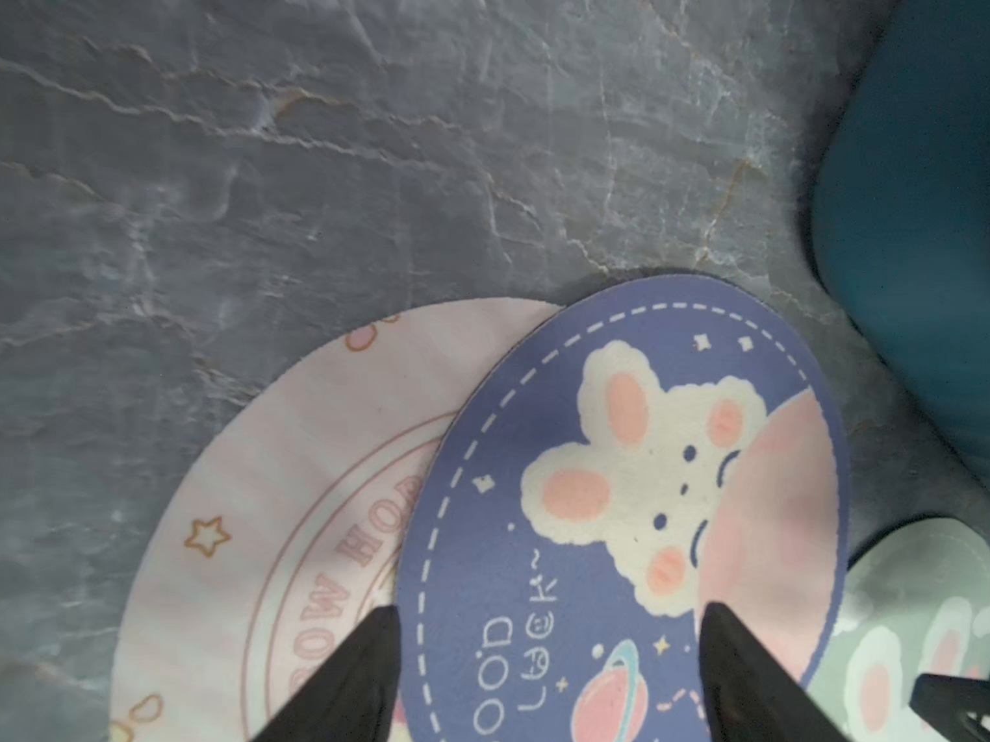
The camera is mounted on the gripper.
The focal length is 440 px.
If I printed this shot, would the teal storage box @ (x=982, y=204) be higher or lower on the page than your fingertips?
higher
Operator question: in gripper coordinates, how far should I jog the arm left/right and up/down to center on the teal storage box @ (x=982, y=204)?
10.9 centimeters to the right, 7.7 centimeters up
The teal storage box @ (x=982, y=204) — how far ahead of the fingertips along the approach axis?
5.1 centimeters
